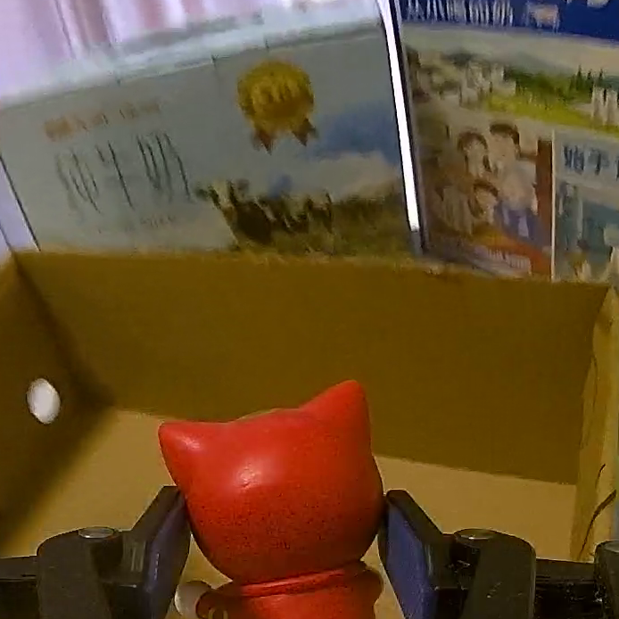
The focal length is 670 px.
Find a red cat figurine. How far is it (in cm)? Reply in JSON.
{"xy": [284, 494], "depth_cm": 12.0}
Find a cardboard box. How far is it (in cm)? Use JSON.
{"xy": [491, 382], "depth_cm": 30.4}
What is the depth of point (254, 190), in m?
0.432
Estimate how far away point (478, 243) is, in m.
0.472
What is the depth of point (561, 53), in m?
0.338
